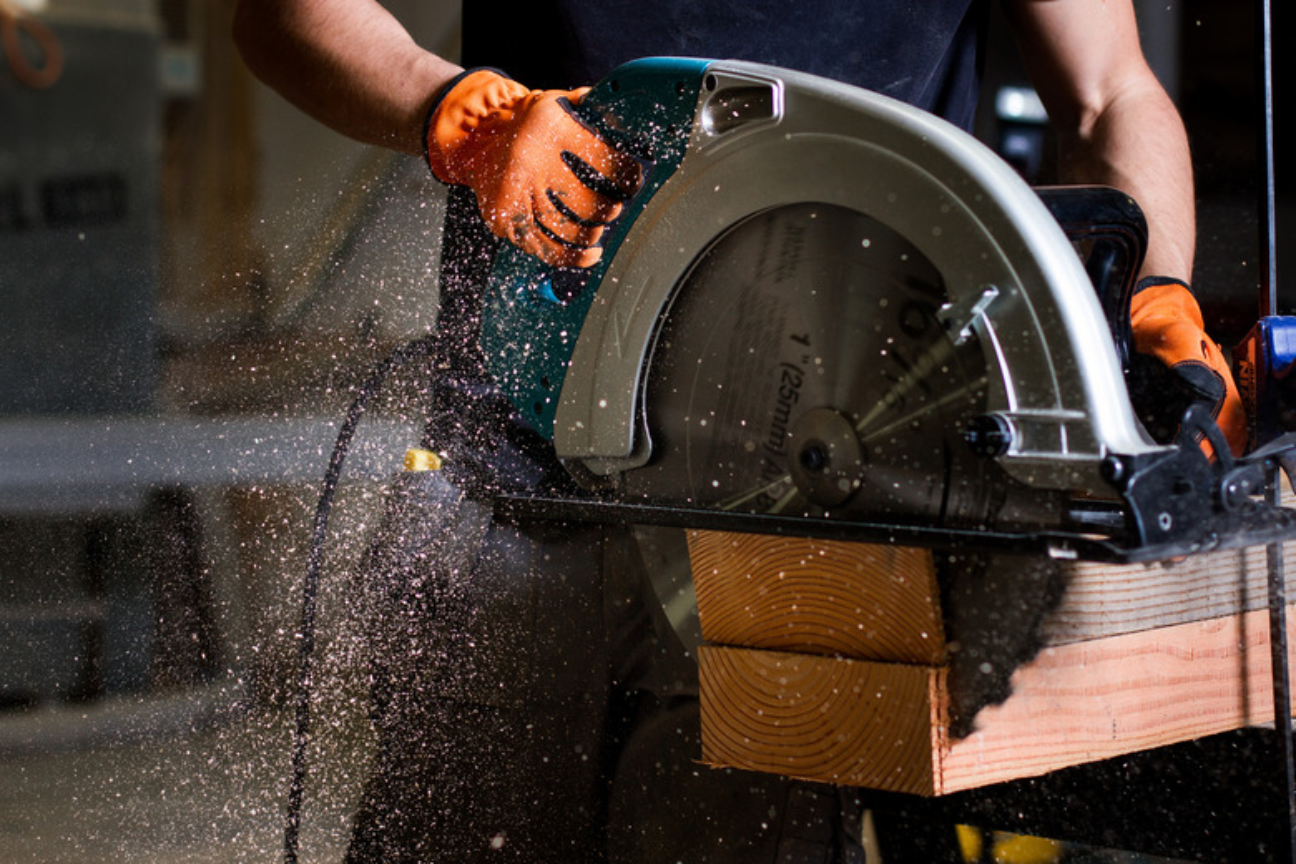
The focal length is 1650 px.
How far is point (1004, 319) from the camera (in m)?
0.831
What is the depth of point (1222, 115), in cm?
180.7
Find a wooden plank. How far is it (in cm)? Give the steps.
Pixel: (1119, 700)
Opposite edges: (939, 756), (1291, 643)
Size in pixels = sqrt((1291 - 939)^2 + (756 - 643)^2) = 370 px
Actual size ≈ 19.8 cm
Distance = focal length * actual size / size in pixels = 1650 * 19.8 / 370 = 88.3 cm
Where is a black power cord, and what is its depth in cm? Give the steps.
Pixel: (309, 589)
Opposite edges: (284, 858), (404, 344)
Size in pixels = sqrt((404 - 284)^2 + (858 - 344)^2) = 528 px
Actual size ≈ 43.0 cm
Distance = focal length * actual size / size in pixels = 1650 * 43.0 / 528 = 134.4 cm
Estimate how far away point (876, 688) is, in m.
0.861
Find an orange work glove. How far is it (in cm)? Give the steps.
Pixel: (530, 165)
Opposite edges: (442, 93), (603, 226)
Size in pixels = sqrt((603 - 442)^2 + (226 - 93)^2) = 209 px
Actual size ≈ 12.8 cm
Distance = focal length * actual size / size in pixels = 1650 * 12.8 / 209 = 101.1 cm
